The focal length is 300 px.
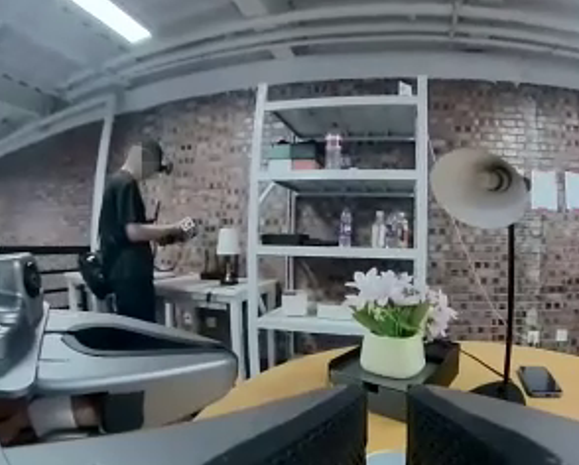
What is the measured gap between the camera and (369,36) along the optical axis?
6.082 ft

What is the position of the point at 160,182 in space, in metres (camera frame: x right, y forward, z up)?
(-1.201, 2.808, 0.455)

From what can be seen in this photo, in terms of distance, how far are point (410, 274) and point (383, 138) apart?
1.001m

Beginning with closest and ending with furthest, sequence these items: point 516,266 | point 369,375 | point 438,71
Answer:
1. point 369,375
2. point 516,266
3. point 438,71

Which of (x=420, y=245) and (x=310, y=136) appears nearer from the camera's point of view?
(x=420, y=245)

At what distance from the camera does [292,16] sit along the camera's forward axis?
180.1 cm

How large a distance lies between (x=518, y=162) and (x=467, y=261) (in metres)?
0.825

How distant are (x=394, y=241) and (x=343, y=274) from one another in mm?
634

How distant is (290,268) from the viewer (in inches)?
88.26

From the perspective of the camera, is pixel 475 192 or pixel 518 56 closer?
pixel 475 192

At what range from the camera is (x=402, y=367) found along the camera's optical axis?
0.477 meters

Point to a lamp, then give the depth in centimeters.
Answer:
(481,184), 37.9 centimeters

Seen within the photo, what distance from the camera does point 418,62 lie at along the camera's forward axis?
1.963 metres

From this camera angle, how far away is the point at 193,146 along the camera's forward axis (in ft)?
8.782

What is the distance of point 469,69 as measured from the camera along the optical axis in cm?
180.5

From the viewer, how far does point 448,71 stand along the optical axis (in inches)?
73.66

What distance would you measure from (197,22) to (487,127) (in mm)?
2601

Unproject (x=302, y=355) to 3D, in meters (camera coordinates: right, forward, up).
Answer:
(0.064, 2.158, -0.917)
